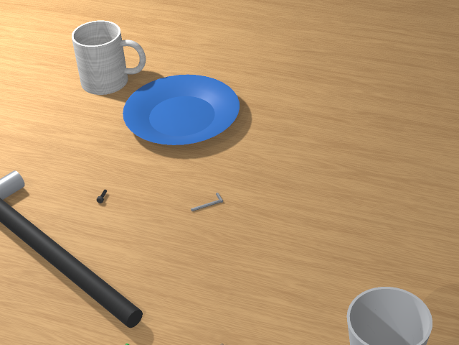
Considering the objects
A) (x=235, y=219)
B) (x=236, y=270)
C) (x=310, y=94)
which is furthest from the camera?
(x=310, y=94)

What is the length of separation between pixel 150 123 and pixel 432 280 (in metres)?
0.498

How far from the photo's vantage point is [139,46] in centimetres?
135.2

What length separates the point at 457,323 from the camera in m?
0.998

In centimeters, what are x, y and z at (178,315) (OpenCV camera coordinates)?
(-6.1, 17.1, 102.8)

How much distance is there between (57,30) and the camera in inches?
60.55

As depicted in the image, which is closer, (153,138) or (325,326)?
(325,326)

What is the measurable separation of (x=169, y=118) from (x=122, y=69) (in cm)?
13.1

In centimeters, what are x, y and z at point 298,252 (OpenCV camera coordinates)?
(8.9, 10.2, 109.5)

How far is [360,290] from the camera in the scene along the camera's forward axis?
1.042m

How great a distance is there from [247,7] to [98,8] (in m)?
0.278

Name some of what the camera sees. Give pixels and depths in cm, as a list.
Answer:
- mug (103, 59): 133.8 cm

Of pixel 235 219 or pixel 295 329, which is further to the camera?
pixel 235 219

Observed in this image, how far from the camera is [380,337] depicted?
0.940 m

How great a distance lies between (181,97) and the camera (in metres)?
1.357

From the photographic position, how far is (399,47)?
1439 mm

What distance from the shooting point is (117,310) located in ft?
3.315

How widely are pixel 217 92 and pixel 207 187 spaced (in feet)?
0.690
